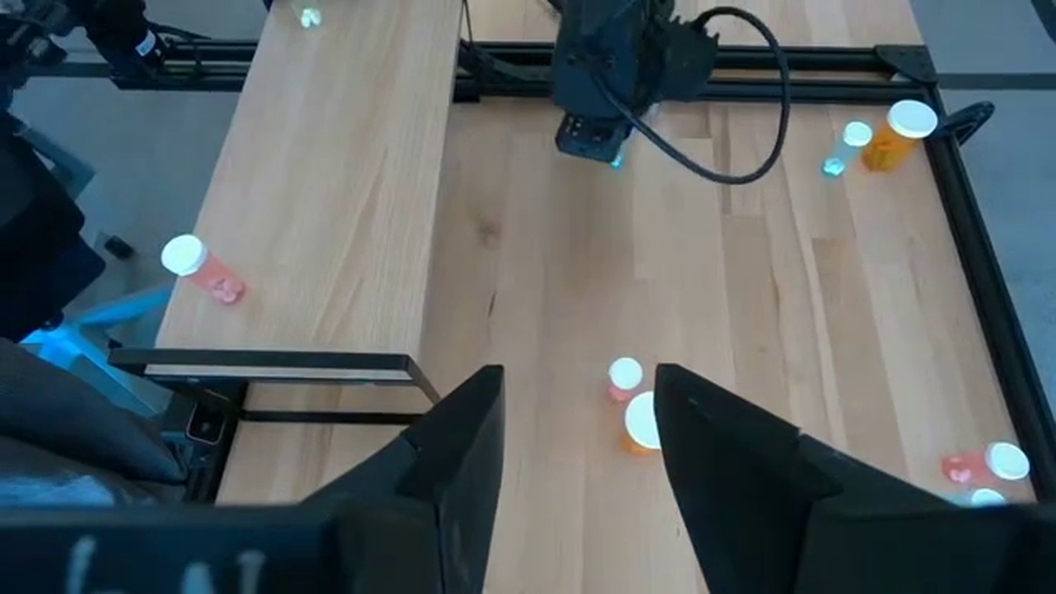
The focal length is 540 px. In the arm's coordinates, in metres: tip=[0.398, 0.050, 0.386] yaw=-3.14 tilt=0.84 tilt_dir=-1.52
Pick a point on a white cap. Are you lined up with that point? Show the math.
White cap: at (185, 253)
Spot straight below the gripper: (563, 528)
Gap right in the image: about -0.248 m
Gap up in the image: about 0.151 m
Image right, in the arm's axes = (cos(yaw), sin(yaw)) = (cos(-3.14), sin(-3.14)) = (-1.000, -0.002)
Image up, in the arm's axes = (-sin(yaw), cos(yaw)) = (0.002, -1.000)
Move = gap right * image right + gap up * image up = -0.248 * (-1.000, -0.002) + 0.151 * (0.002, -1.000) = (0.248, -0.151) m
Goal = tip + move = (0.398, 0.050) + (0.248, -0.151) = (0.646, -0.101) m
Distance to move = sqrt(0.248^2 + (-0.151)^2) = 0.290 m
Lined up (within 0.02 m)? 0.290 >= 0.02, so no
